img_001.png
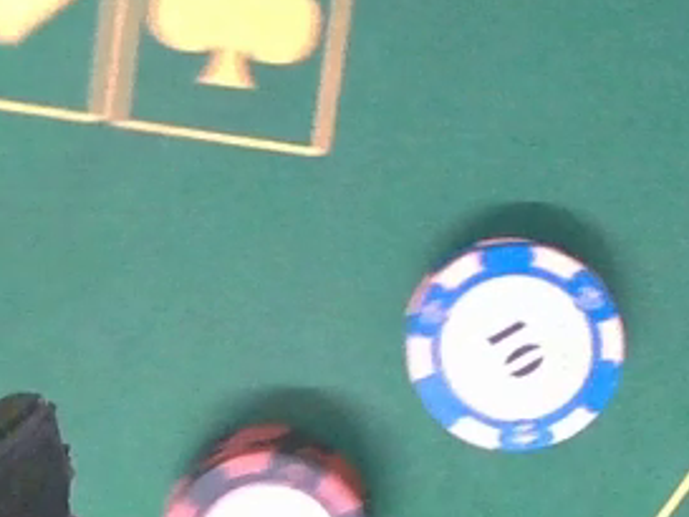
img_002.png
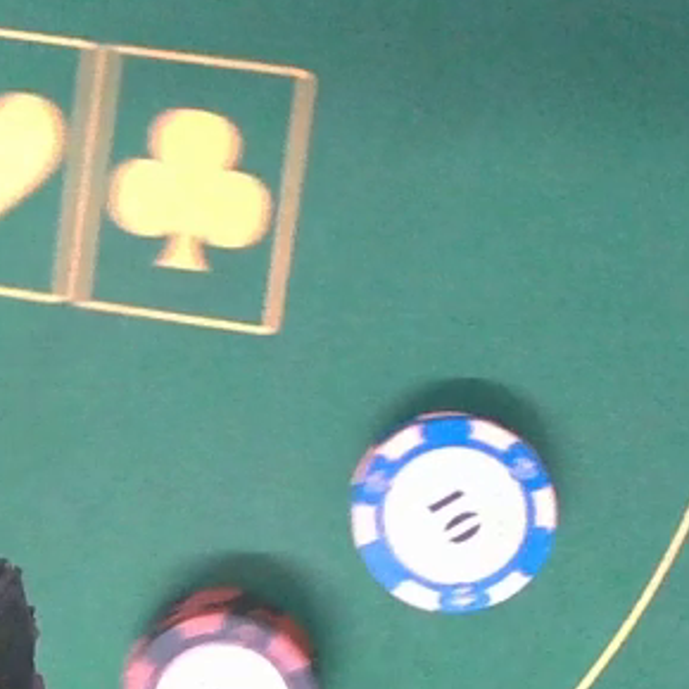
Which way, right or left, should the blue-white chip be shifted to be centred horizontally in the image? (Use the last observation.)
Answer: Left.
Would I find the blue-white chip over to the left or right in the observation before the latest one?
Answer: Right.
